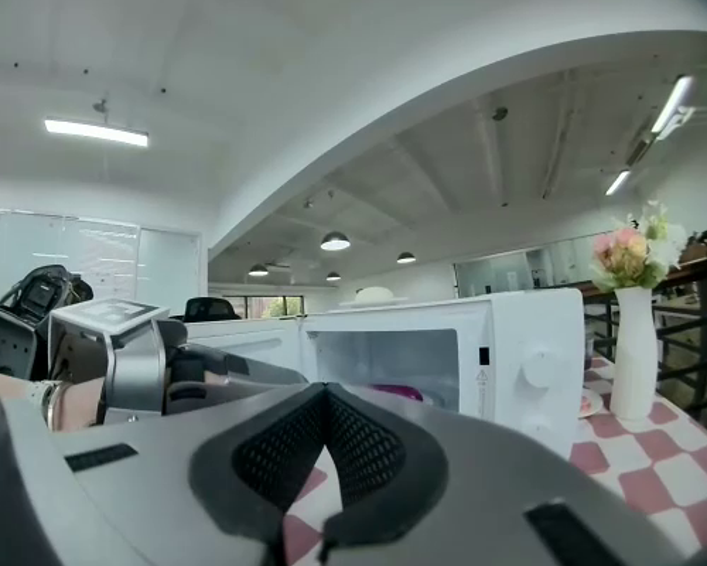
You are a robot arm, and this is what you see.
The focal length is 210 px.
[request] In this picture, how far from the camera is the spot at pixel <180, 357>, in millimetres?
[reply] About 102 millimetres from the camera.
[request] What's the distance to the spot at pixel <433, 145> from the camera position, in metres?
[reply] Somewhere near 2.673 metres.
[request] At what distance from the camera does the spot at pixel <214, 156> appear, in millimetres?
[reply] Estimated at 2574 millimetres.
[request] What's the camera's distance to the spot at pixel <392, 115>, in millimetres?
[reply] Roughly 1108 millimetres from the viewpoint.
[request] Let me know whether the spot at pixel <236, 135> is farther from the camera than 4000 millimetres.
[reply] No.
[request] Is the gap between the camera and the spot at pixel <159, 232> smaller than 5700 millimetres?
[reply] Yes.
